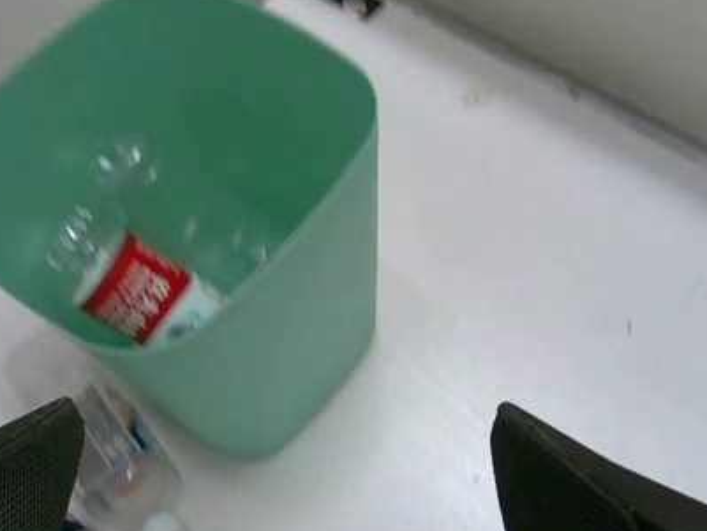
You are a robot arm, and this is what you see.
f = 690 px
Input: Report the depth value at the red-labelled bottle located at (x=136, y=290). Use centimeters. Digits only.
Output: 44.0
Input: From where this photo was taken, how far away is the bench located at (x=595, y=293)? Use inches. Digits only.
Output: 22.8
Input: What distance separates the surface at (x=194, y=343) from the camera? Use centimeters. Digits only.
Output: 31.3
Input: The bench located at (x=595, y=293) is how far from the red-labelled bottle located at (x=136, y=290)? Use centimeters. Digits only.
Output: 36.6
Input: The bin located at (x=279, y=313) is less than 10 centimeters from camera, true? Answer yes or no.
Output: No.
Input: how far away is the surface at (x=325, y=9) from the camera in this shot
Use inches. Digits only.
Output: 30.4
